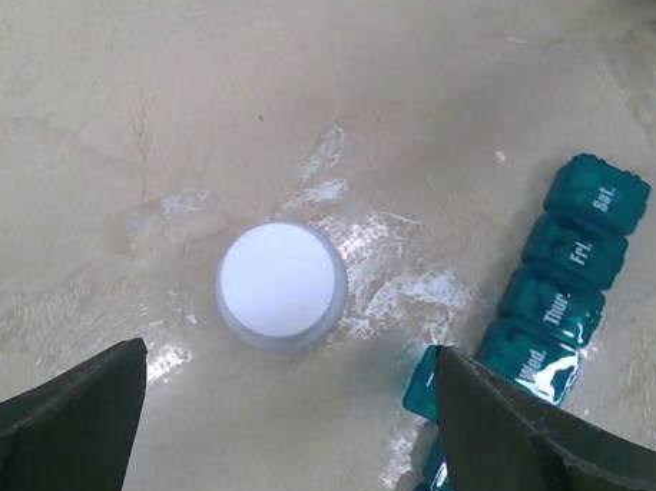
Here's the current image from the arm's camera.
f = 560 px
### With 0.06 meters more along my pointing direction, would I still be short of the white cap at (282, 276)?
No

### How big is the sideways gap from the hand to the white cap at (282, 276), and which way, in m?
Left: 0.003 meters

